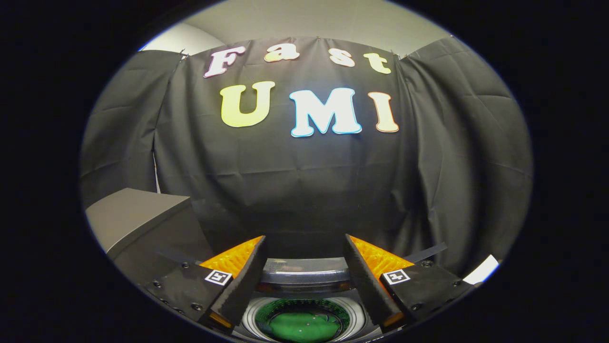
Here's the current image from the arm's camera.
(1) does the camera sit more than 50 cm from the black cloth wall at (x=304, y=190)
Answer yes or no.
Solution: yes
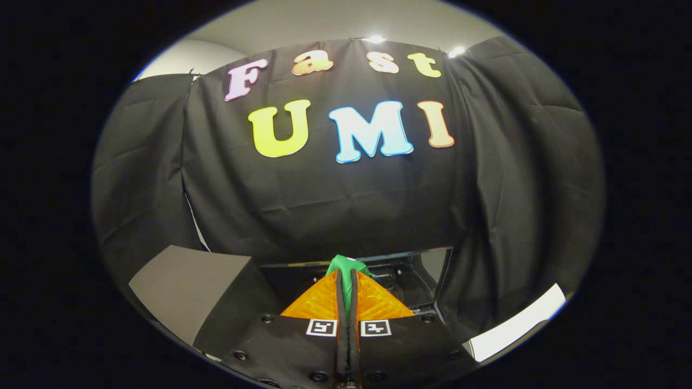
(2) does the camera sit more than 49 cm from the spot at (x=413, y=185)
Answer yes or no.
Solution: yes
